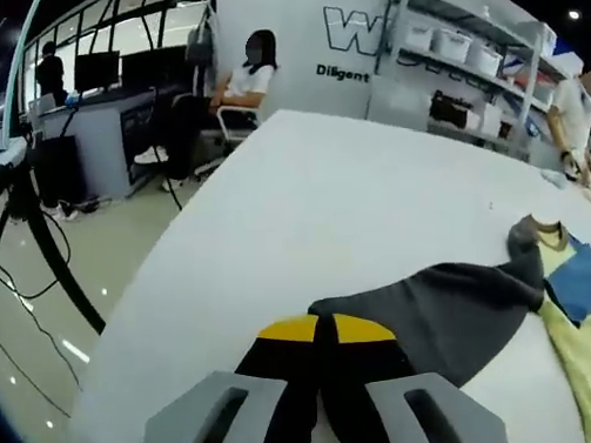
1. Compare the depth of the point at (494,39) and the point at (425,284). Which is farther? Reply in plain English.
I think the point at (494,39).
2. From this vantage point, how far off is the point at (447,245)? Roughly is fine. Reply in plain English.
Maybe 258 millimetres.
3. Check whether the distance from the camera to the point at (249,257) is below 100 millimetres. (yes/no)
No.
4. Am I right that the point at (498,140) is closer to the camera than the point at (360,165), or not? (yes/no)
No.
